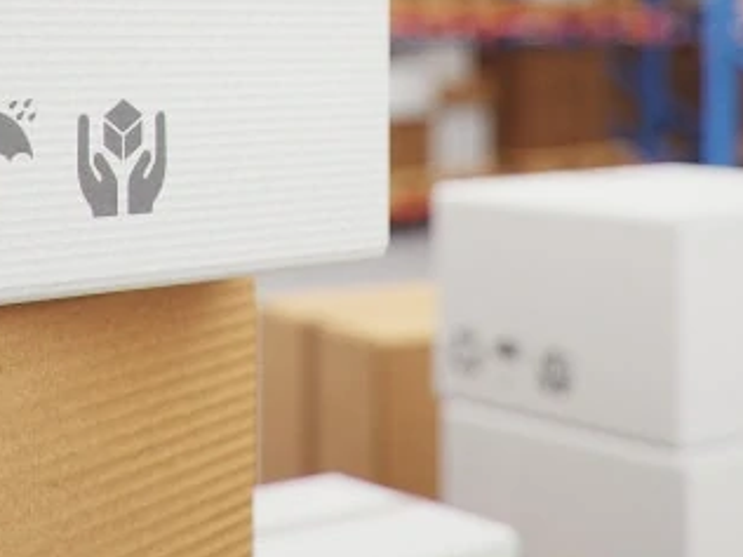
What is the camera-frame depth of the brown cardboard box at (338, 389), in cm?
263.7
